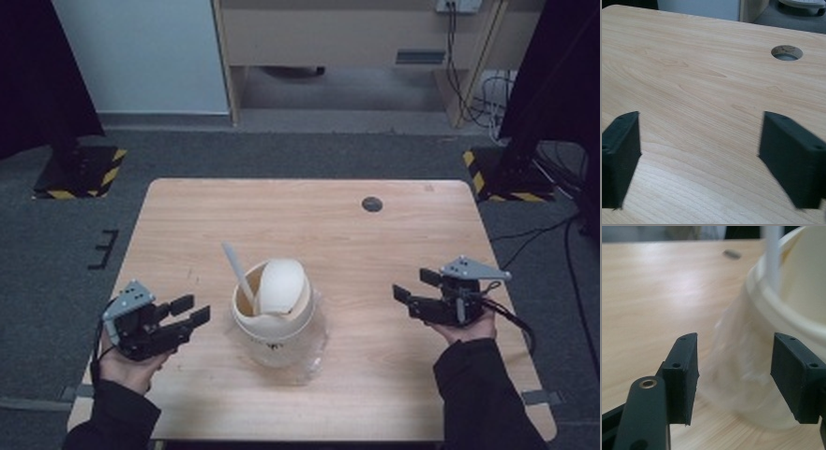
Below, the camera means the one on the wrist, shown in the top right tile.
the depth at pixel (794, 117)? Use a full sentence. From where the picture was taken, pixel (794, 117) is about 26.5 cm away.
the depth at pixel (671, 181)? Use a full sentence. From where the picture was taken, pixel (671, 181) is about 21.0 cm away.
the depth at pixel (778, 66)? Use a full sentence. From where the picture was taken, pixel (778, 66) is about 33.5 cm away.
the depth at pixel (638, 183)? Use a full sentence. From where the picture was taken, pixel (638, 183) is about 20.8 cm away.
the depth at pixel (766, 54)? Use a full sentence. From where the picture was taken, pixel (766, 54) is about 35.9 cm away.
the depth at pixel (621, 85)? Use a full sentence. From where the picture was taken, pixel (621, 85) is about 32.0 cm away.
